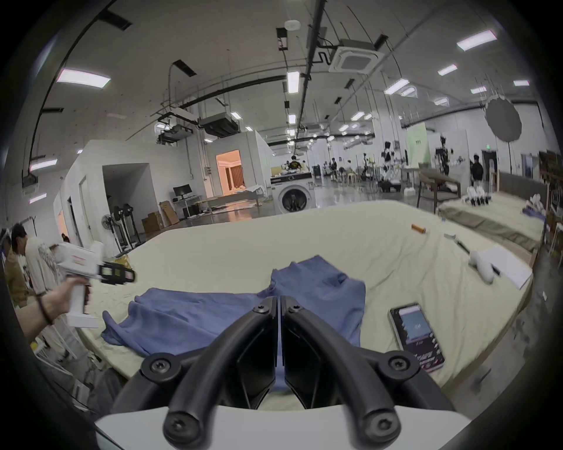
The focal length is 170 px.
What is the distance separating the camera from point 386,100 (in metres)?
4.938

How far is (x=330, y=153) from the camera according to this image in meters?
7.629

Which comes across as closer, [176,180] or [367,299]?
[367,299]

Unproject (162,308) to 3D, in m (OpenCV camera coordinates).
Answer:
(-0.335, 0.235, 0.353)

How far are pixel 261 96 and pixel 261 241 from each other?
9.355 metres

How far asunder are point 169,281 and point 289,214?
85.4 cm

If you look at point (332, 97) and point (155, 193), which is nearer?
point (155, 193)

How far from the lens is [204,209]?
6524 millimetres

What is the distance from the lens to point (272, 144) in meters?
7.994

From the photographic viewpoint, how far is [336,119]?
7.455 m

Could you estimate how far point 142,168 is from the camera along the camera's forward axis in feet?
14.067

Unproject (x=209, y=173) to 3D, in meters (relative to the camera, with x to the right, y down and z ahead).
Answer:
(-3.273, -2.375, 6.906)

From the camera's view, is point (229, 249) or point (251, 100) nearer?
point (229, 249)

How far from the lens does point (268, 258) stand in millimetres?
602

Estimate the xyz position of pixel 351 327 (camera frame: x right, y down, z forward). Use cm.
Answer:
(12.6, 18.5, 24.8)

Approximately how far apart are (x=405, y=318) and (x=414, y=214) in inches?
29.67

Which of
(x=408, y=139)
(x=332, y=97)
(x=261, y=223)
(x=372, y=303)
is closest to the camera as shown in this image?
(x=372, y=303)

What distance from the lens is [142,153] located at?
153.98 inches

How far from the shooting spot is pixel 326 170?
7.930m

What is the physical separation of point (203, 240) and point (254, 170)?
6.627 meters

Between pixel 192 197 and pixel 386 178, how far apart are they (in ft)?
22.454

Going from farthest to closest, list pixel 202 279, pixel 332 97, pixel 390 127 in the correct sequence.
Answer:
pixel 332 97 → pixel 390 127 → pixel 202 279

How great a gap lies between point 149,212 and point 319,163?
25.519 ft
